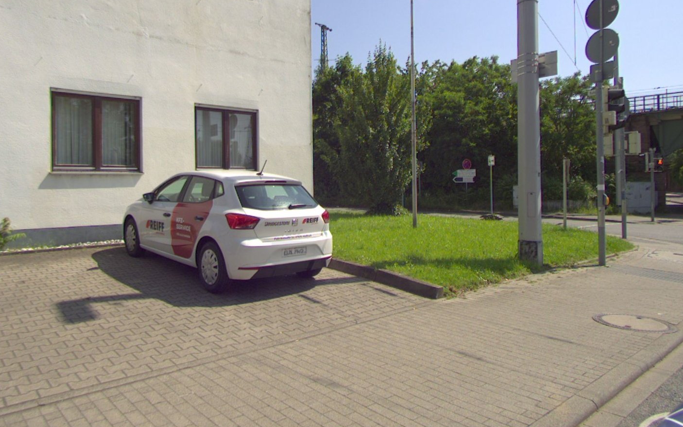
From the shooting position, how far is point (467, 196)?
2926 cm

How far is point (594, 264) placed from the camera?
907 centimetres

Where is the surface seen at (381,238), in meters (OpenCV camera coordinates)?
(0.75, 0.46, 9.45)

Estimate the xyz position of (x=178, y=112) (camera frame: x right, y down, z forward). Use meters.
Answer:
(-3.45, -2.05, 9.79)

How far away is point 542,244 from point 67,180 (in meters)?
9.26

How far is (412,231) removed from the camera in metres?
10.5

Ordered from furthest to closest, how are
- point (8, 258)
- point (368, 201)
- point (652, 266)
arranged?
point (368, 201)
point (652, 266)
point (8, 258)

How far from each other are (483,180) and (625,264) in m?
21.8

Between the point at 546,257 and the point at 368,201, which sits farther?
the point at 368,201

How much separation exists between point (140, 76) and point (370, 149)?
29.4ft

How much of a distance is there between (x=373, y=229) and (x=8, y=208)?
7081mm

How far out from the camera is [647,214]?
27087 millimetres

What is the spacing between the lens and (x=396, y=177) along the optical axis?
56.2 ft

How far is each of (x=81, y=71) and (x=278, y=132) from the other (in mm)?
4656

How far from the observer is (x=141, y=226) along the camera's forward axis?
23.9ft

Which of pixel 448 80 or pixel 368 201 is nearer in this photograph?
pixel 368 201

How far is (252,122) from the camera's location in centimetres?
1127

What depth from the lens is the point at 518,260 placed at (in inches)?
325

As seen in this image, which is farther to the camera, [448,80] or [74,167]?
[448,80]

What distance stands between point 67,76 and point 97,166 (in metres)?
1.67

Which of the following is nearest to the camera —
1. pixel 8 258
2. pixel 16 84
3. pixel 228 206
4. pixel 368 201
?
pixel 228 206

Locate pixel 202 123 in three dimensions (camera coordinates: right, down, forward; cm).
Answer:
(-318, -197, 1065)

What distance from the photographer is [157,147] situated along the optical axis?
9.50 m
